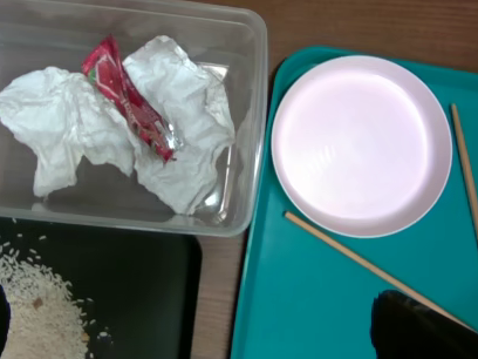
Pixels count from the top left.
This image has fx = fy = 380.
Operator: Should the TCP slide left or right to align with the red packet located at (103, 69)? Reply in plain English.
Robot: Relative to the gripper, the red packet located at (103, 69) is on the left.
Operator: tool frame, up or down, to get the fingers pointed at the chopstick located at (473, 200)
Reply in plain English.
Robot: To aim directly at the chopstick located at (473, 200), the end effector must shift, in its own frame, down.
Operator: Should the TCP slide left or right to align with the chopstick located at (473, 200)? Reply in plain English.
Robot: Relative to the gripper, the chopstick located at (473, 200) is on the right.
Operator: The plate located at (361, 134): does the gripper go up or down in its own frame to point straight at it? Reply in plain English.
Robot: For pointing at the plate located at (361, 134), the required vertical shift in gripper coordinates is down.
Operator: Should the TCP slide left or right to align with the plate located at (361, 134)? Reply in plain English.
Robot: Relative to the gripper, the plate located at (361, 134) is on the right.
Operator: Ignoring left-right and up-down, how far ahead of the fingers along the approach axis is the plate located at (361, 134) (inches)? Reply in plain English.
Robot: Ignoring sideways offset, the plate located at (361, 134) is ahead of the fingertips along the gripper's pointing direction by 12.4 in.
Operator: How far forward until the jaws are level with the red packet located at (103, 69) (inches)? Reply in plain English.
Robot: The approach-axis offset between the TCP and the red packet located at (103, 69) is 11.7 in.
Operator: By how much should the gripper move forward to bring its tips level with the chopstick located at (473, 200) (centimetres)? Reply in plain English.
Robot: For the fingertips to be even with the chopstick located at (473, 200), the arm must advance 27.9 cm.
